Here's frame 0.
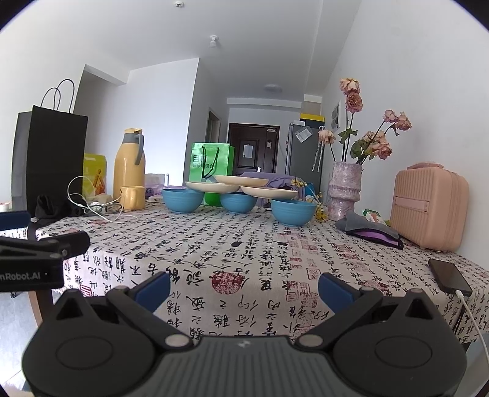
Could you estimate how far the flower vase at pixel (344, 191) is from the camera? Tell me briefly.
Depth: 819 millimeters.
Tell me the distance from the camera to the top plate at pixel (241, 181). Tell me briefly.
Looks like 746 millimeters.
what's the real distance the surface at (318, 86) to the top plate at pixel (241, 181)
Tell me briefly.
3462 millimeters
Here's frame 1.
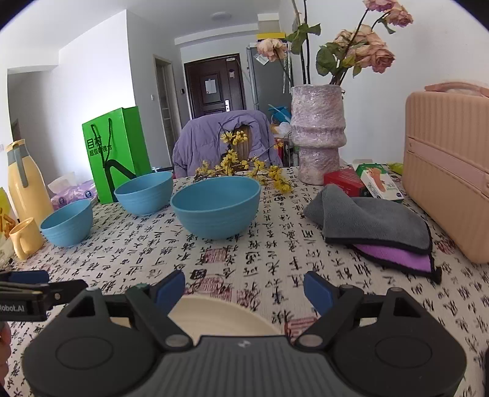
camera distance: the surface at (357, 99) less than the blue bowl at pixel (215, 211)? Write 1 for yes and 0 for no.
0
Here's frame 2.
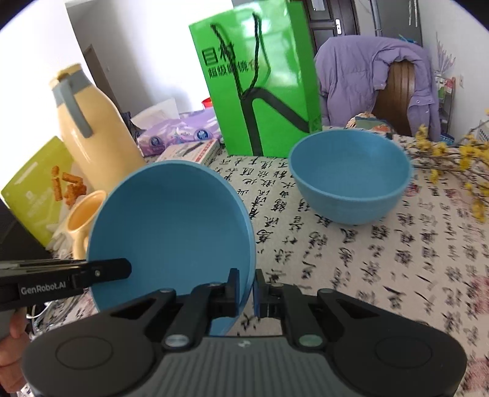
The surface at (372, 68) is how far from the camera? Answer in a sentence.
The depth is 630 millimeters.
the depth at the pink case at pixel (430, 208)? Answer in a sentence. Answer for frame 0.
It's 460 millimeters away.
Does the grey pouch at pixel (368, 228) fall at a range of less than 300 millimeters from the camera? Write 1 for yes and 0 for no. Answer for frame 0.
0
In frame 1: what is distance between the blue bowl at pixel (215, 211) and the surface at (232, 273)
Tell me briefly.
84 millimeters
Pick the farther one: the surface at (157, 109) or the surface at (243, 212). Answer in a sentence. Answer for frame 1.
It's the surface at (157, 109).
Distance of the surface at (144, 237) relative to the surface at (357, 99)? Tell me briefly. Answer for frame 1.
Roughly 1128 millimeters in a straight line.
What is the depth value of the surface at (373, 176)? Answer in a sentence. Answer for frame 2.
Its depth is about 264 millimeters.
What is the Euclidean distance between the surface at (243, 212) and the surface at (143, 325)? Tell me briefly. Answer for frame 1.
Just about 262 millimeters.
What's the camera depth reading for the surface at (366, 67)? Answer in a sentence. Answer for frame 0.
The depth is 1297 millimeters.
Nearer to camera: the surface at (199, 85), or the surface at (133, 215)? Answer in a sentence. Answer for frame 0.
The surface at (133, 215) is nearer the lens.
